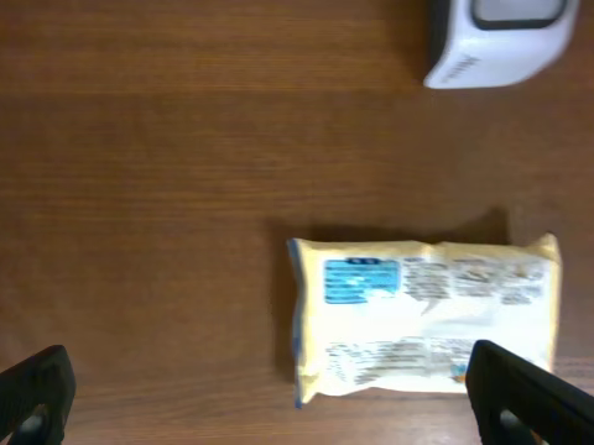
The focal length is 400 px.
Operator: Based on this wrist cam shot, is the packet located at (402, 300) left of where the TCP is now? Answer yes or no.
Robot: No.
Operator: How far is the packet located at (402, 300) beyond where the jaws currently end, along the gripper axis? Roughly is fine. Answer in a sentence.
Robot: In the pointing direction, the distance still to close between the jaws and the packet located at (402, 300) is 8 in.
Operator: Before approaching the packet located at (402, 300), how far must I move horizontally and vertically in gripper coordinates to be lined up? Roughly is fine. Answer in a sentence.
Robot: The alignment correction needed for the packet located at (402, 300) in the end effector's frame is 4 in right and 5 in down.
